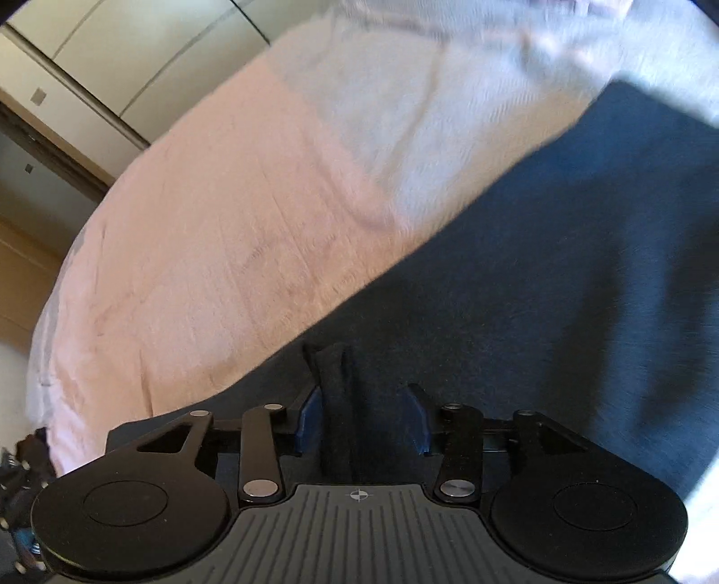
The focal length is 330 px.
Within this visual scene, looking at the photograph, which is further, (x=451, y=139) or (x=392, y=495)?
(x=451, y=139)

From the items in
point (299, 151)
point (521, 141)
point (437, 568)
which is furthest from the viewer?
point (299, 151)

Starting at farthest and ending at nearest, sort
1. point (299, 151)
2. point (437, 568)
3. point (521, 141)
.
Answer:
point (299, 151), point (521, 141), point (437, 568)

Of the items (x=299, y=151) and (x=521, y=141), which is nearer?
(x=521, y=141)

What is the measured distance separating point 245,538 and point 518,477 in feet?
0.17

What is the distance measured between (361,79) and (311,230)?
19.3 cm

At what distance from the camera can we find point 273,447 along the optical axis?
2.75 inches

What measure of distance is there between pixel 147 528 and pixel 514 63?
0.35 metres

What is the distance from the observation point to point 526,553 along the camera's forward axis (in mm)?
34

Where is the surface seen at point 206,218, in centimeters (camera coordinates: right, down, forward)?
(-15.9, -9.0, 33.5)

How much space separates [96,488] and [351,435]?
0.395ft

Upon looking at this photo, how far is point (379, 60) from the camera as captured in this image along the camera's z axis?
1.006 ft

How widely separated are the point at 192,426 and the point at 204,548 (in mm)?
44

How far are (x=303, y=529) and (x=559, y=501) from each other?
4.5 cm

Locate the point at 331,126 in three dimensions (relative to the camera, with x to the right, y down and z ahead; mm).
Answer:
(-19, -168, 293)

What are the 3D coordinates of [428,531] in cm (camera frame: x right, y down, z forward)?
(1.2, 3.6, 4.2)

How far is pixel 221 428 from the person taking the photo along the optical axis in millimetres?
80

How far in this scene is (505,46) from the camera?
225 mm

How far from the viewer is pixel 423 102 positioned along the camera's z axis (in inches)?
9.69

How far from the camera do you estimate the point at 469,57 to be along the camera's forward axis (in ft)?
0.79

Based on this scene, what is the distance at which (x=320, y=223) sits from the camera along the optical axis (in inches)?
10.19

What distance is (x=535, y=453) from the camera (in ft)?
0.20

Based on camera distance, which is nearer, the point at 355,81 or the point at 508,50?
the point at 508,50
